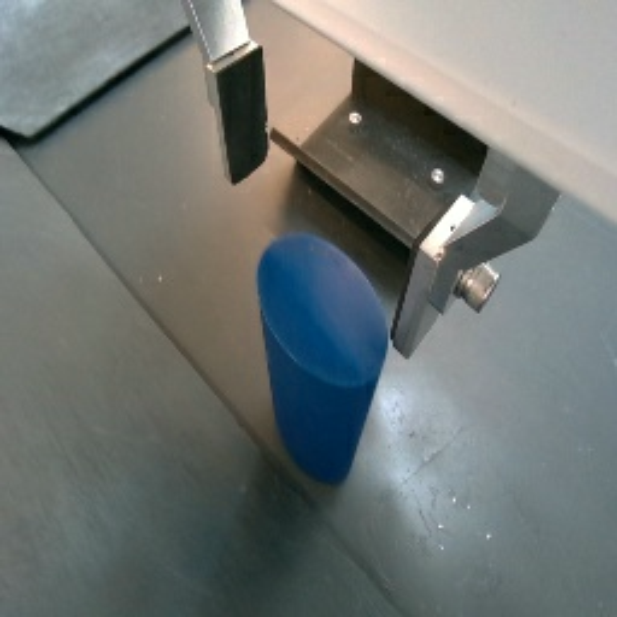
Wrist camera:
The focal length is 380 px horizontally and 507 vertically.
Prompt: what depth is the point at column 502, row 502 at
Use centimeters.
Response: 19.7 centimeters.

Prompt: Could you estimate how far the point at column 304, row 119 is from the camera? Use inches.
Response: 12.6 inches.

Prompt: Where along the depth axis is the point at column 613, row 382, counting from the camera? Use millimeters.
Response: 223 millimeters.

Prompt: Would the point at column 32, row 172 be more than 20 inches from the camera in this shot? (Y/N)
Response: N.

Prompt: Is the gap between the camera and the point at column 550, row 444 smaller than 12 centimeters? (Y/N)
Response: N.

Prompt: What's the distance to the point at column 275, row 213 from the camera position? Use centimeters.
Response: 27.9 centimeters.

